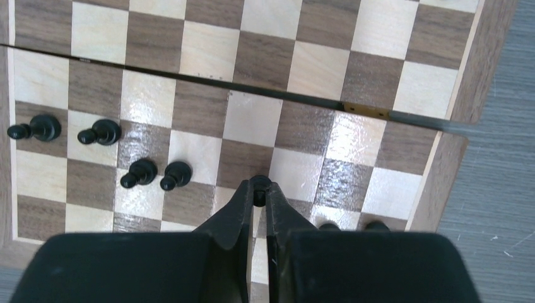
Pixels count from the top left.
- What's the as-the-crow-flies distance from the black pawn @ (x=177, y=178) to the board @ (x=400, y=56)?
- 0.14 meters
